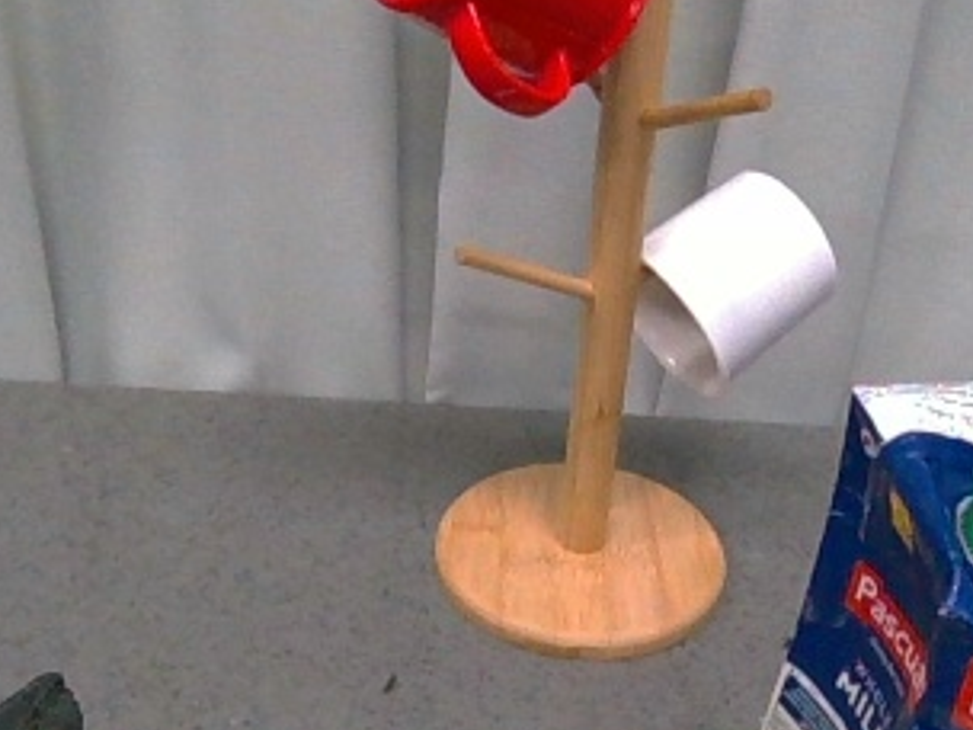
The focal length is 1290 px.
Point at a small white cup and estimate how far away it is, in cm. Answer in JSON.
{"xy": [740, 264], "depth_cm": 49.8}
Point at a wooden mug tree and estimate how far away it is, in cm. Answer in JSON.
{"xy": [577, 558], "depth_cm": 57.1}
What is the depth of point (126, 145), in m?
0.632
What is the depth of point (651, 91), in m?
0.453
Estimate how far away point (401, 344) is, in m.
0.690
